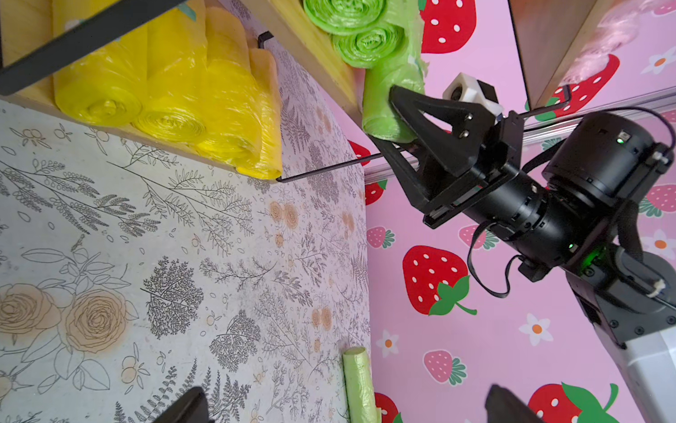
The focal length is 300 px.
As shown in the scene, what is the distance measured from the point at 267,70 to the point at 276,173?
0.112 metres

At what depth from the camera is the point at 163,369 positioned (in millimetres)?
243

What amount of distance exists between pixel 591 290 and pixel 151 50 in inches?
14.95

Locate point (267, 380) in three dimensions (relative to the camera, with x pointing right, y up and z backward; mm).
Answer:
(-81, -185, -349)

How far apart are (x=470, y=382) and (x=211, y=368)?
0.576 meters

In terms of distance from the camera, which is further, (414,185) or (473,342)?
(473,342)

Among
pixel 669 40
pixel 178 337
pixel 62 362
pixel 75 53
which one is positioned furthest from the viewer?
pixel 669 40

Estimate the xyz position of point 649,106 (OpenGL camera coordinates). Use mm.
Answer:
(752, 237, -700)

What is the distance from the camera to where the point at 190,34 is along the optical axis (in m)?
0.262

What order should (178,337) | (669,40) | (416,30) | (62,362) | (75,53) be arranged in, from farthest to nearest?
(669,40) → (178,337) → (416,30) → (62,362) → (75,53)

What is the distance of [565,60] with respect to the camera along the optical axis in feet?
0.743

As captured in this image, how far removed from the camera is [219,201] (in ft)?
1.111

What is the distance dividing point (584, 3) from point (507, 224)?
0.457ft

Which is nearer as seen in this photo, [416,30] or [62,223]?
[62,223]

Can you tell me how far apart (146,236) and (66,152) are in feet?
0.243

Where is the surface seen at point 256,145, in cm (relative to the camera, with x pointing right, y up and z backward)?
(-8.1, 6.1, -31.1)

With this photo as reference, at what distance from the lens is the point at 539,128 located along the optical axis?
30.76 inches

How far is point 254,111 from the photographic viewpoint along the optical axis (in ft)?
1.032

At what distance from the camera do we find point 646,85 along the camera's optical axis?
68.4 centimetres

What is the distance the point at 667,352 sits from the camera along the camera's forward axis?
0.211 meters

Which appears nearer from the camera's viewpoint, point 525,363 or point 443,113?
point 443,113

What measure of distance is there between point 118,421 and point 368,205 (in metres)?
0.778

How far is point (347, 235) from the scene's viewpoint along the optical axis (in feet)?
2.232
